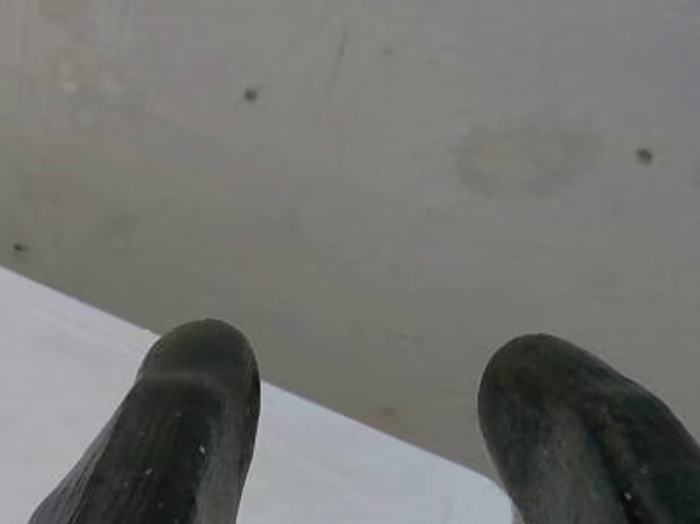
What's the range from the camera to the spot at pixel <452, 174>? 0.418 metres
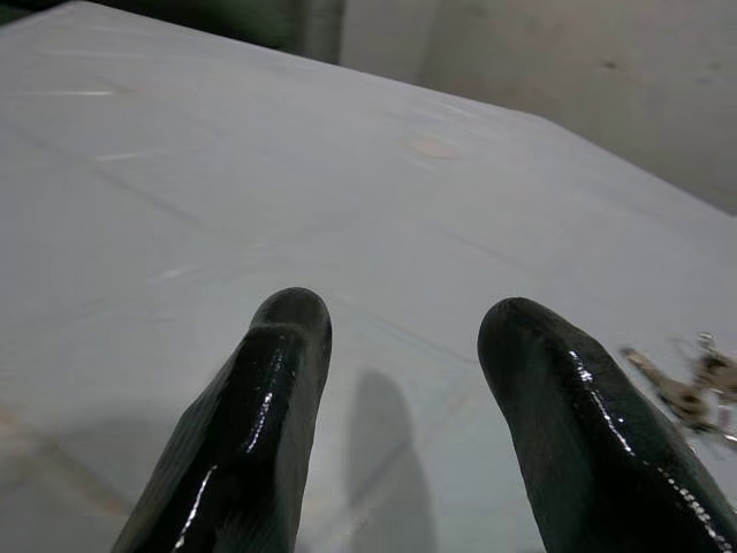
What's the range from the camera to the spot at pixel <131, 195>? 0.229 metres
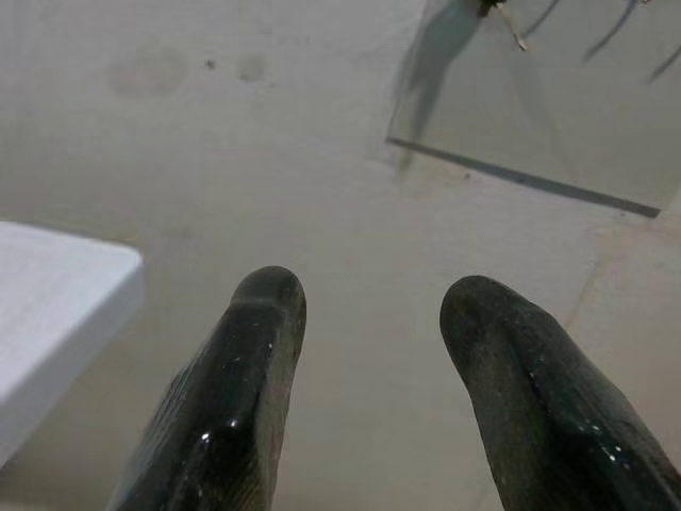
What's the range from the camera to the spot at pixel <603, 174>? 0.408 metres
